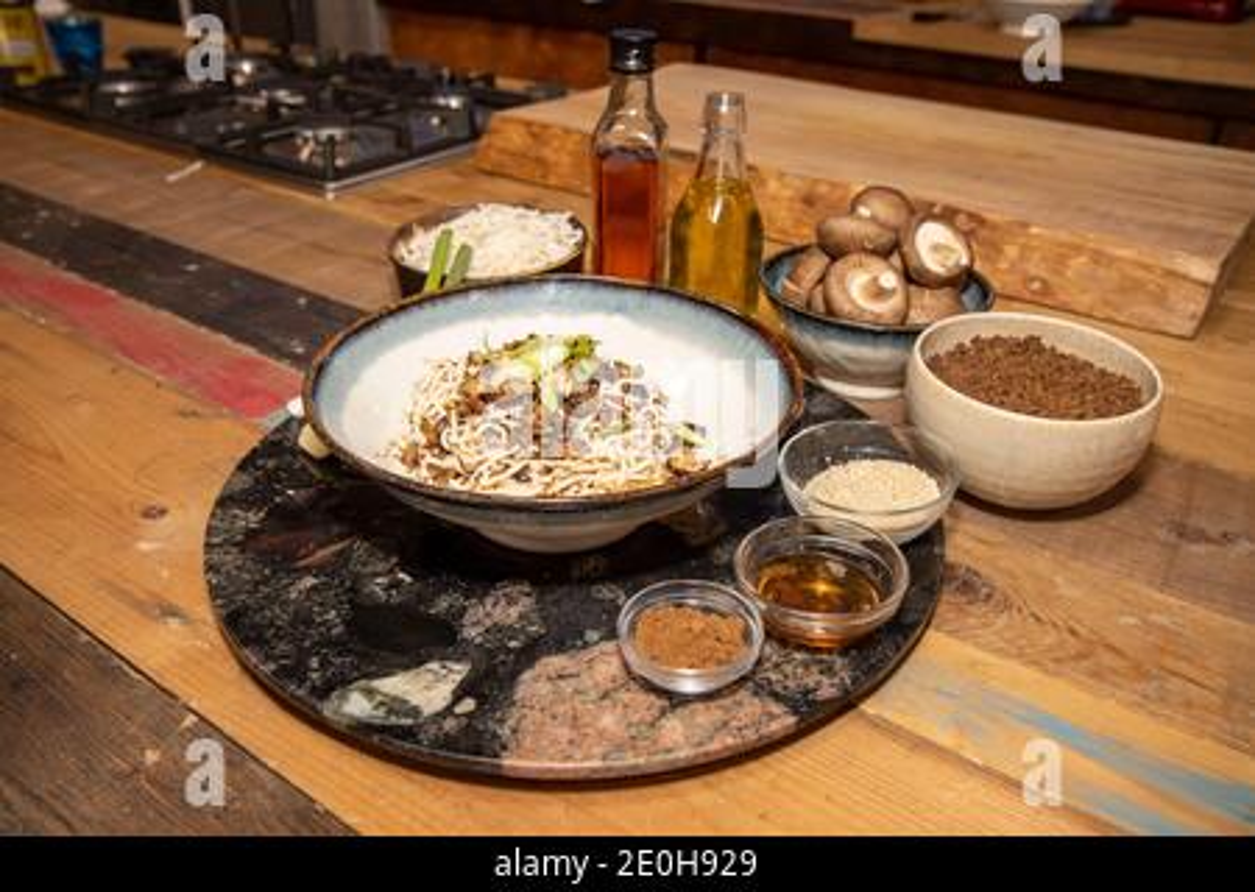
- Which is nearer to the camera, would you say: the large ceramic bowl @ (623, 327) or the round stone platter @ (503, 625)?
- Going with the round stone platter.
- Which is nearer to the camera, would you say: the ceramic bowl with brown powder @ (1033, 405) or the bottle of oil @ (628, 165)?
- Going with the ceramic bowl with brown powder.
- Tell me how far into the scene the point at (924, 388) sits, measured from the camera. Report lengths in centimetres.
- Maybe 83.1 cm.
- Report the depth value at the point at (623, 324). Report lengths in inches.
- The point at (623, 324) sits about 33.8 in away.
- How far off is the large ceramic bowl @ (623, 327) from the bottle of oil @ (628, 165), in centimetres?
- Roughly 19.6 cm in a straight line.
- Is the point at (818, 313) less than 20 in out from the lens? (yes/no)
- No.
